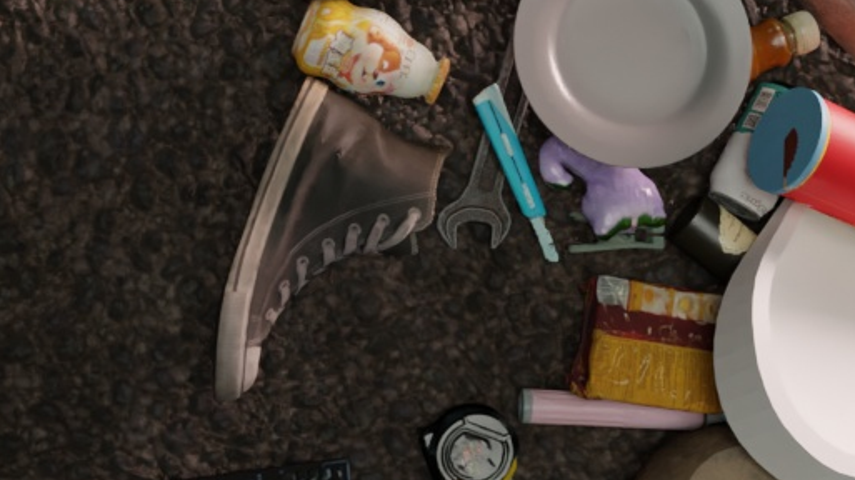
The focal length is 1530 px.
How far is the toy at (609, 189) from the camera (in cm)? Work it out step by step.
Edges: (540, 176), (665, 224)
Real size parallel to the image plane ≈ 10.1 cm
Size in pixels = √((665 − 540)² + (224 − 176)²) = 134 px
Depth = focal length × real size ÷ size in pixels = 1530 × 10.1 ÷ 134 = 115.3 cm
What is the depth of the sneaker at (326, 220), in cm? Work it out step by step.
Edges: (355, 101), (226, 401)
Real size parallel to the image plane ≈ 23.1 cm
Size in pixels = √((355 − 226)² + (401 − 101)²) = 327 px
Depth = focal length × real size ÷ size in pixels = 1530 × 23.1 ÷ 327 = 108.1 cm
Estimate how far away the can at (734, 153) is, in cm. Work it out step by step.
Edges: (762, 83), (752, 224)
Real size parallel to the image plane ≈ 10.9 cm
Size in pixels = √((762 − 752)² + (224 − 83)²) = 141 px
Depth = focal length × real size ÷ size in pixels = 1530 × 10.9 ÷ 141 = 118.3 cm
